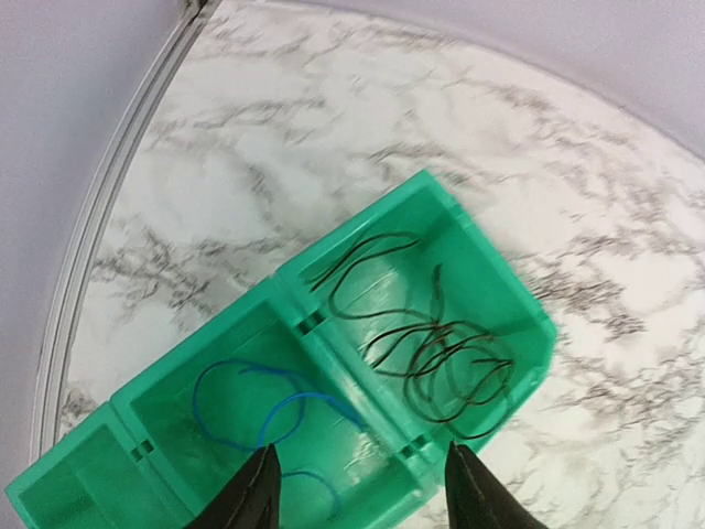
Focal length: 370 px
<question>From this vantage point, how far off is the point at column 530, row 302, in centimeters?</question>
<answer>22.2 cm</answer>
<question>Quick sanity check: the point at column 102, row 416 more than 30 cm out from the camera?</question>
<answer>no</answer>
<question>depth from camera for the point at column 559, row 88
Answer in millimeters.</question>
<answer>397 mm</answer>
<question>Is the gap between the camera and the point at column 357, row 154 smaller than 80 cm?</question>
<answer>yes</answer>
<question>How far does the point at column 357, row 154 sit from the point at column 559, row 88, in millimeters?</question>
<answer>304 mm</answer>
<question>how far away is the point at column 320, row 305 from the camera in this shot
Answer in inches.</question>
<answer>7.9 in</answer>
